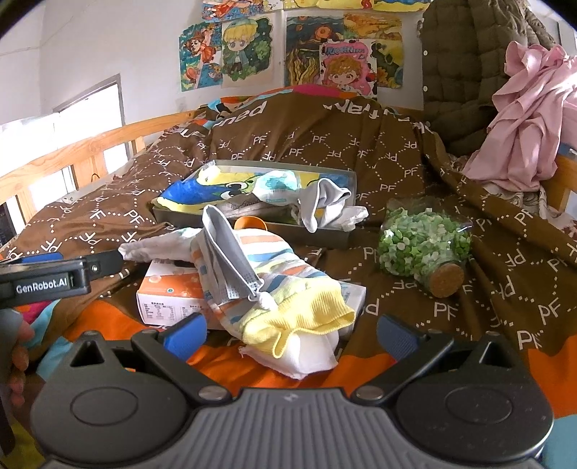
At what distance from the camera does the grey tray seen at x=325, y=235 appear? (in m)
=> about 0.380 m
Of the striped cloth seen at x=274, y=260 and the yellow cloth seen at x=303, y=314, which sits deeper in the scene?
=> the striped cloth
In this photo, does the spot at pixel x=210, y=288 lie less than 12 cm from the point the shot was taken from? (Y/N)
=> N
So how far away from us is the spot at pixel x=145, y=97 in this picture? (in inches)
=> about 46.4 in
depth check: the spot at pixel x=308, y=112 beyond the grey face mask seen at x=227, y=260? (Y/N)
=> Y
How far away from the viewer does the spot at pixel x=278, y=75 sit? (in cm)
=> about 102.4 cm
